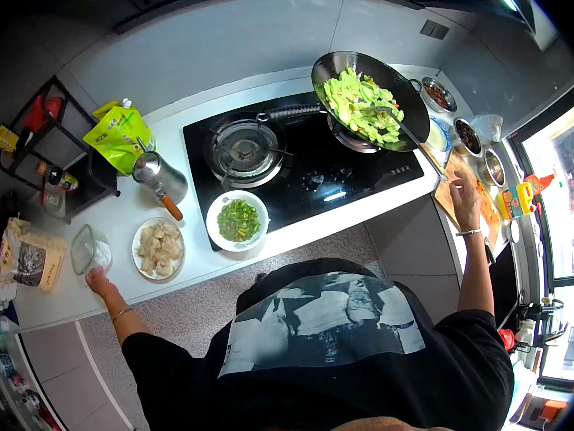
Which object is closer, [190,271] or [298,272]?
[298,272]

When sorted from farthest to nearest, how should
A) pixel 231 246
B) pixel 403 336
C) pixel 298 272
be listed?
pixel 231 246 > pixel 298 272 > pixel 403 336

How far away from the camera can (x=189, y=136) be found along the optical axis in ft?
2.128

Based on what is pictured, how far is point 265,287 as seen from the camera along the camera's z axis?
42.0 centimetres

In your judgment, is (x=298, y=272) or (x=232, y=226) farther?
(x=232, y=226)

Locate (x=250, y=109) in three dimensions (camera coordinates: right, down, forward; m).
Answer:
(-0.120, -0.352, 0.669)

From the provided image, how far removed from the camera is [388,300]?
236 millimetres

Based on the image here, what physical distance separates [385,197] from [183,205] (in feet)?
2.020

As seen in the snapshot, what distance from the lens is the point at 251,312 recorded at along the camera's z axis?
0.281 m

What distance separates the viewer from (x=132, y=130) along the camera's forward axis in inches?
18.92

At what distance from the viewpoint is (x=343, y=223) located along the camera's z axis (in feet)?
2.062

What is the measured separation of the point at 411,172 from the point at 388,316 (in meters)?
0.642

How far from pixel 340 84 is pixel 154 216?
2.268 ft

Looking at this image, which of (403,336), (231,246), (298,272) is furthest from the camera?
(231,246)

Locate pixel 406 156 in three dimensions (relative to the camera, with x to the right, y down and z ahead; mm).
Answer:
(449, -225, 721)

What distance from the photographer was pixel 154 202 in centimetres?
56.4

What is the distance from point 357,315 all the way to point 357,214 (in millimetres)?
455

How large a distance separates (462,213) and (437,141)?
53.6cm

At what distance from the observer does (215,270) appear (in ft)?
1.853

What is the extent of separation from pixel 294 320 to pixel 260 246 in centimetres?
35.0

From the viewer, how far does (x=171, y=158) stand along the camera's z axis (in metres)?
0.644

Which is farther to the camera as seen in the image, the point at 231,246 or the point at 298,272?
the point at 231,246

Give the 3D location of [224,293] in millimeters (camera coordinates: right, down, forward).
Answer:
(-404, 500, 1318)
